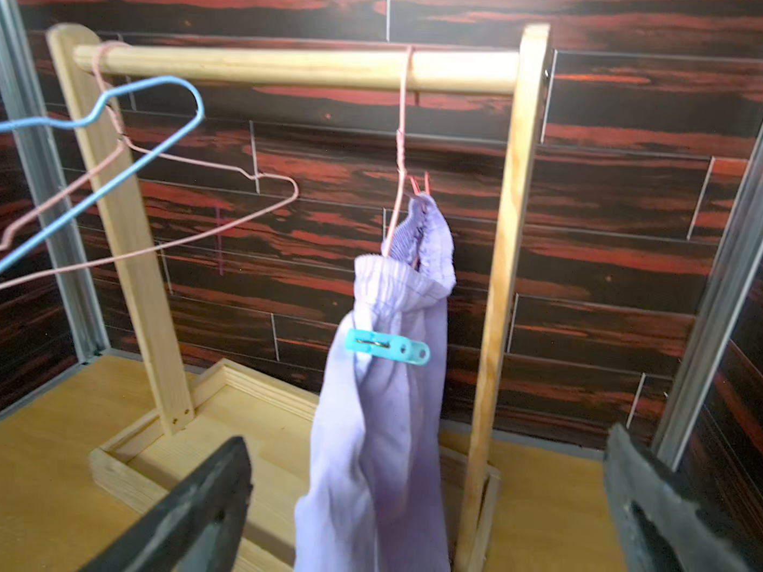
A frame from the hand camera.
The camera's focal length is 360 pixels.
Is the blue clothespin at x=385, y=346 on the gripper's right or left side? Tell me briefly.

Left!

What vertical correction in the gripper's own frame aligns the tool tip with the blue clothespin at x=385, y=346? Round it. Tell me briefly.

Move 7 cm down.

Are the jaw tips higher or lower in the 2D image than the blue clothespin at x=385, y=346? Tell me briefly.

In the 2D image, the jaw tips appear lower than the blue clothespin at x=385, y=346.

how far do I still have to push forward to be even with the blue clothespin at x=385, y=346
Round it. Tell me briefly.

I'd say 12 cm.

